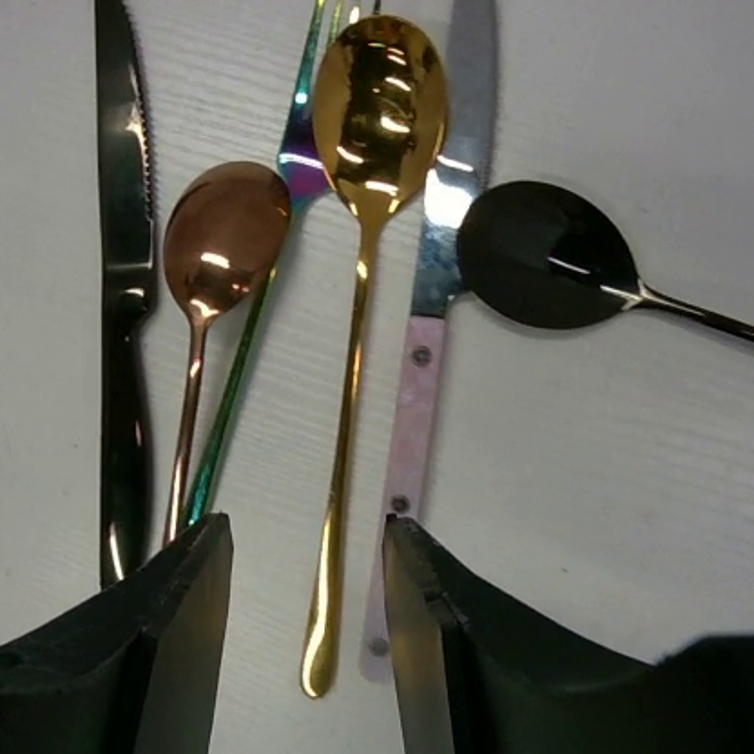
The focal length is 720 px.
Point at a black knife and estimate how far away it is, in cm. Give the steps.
Position in the image: (122, 131)
Endpoints: (101, 293), (154, 293)
Size in pixels = 154 - 101 = 53 px
Actual size: about 1.9 cm
Distance from the camera = focal length * actual size / size in pixels = 720 * 1.9 / 53 = 25.8 cm
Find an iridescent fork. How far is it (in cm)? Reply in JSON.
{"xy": [299, 164], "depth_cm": 22.6}
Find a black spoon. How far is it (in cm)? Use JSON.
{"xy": [546, 258], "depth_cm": 19.8}
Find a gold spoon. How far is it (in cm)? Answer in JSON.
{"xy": [379, 89], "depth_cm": 19.9}
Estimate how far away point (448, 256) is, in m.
0.216
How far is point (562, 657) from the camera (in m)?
0.074
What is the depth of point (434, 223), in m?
0.217
